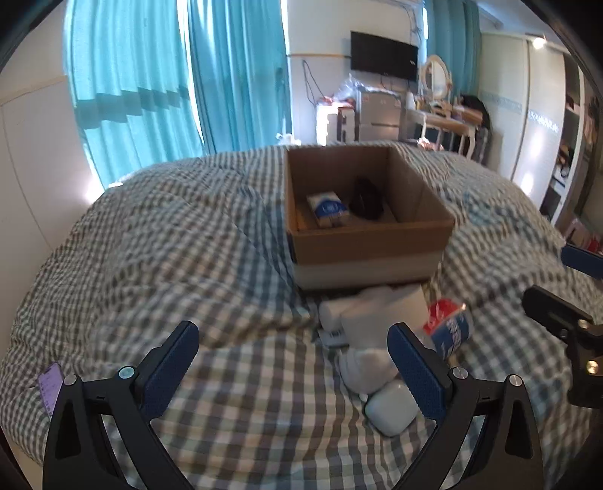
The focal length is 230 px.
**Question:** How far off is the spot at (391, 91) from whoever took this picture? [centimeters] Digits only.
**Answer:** 158.7

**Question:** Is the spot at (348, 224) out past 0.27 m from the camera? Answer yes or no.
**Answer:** yes

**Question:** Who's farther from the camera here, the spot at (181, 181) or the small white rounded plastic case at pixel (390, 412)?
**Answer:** spot at (181, 181)

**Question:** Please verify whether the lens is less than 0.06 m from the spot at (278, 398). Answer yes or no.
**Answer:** no

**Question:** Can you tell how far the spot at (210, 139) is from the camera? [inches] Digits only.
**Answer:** 80.4

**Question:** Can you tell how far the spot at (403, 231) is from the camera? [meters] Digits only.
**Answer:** 0.211

